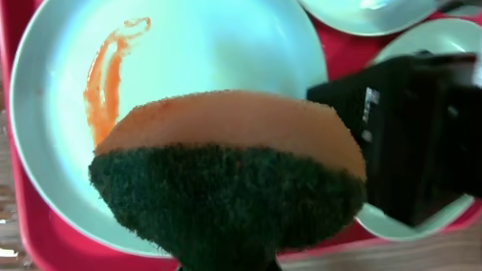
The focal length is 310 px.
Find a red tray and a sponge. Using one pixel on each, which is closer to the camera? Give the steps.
Red tray: pixel (79, 261), depth ≈ 19.3 cm
Sponge: pixel (227, 167), depth ≈ 6.2 cm
Compare the depths: 6.2 < 19.3
Closer: sponge
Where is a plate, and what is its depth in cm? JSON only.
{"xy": [191, 27], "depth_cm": 18.7}
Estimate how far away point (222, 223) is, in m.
0.065
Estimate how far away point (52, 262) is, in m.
0.182
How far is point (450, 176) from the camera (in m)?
0.127
